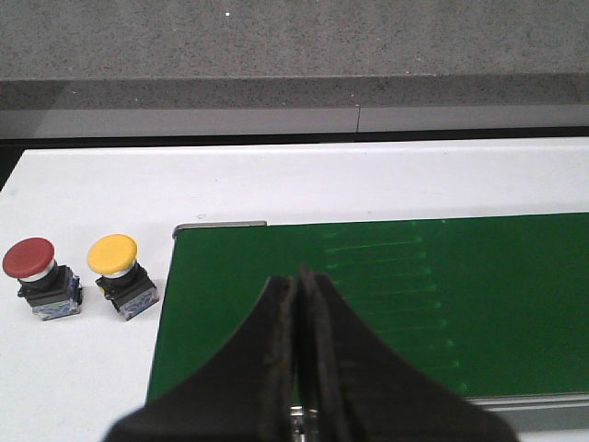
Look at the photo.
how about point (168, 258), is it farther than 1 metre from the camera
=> No
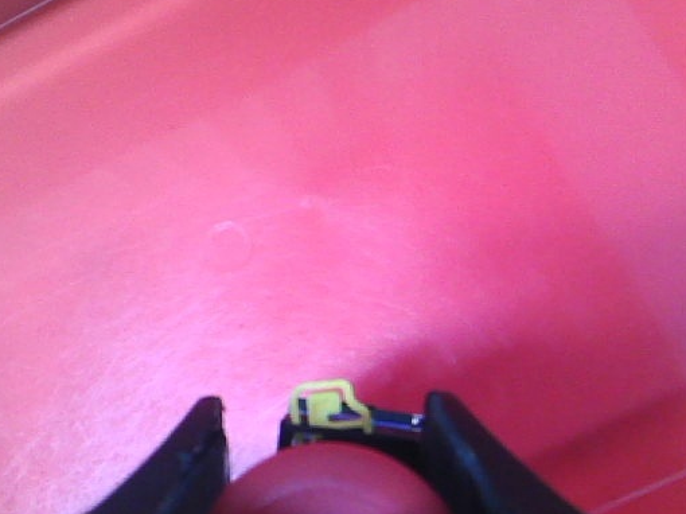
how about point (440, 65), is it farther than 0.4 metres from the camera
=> No
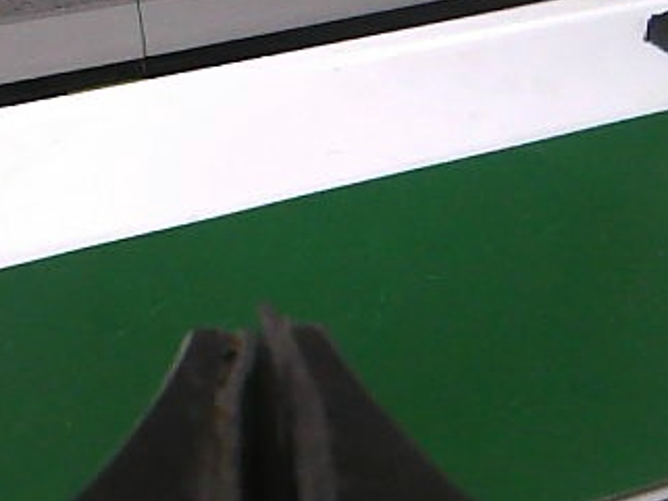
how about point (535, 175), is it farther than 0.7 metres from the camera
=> No
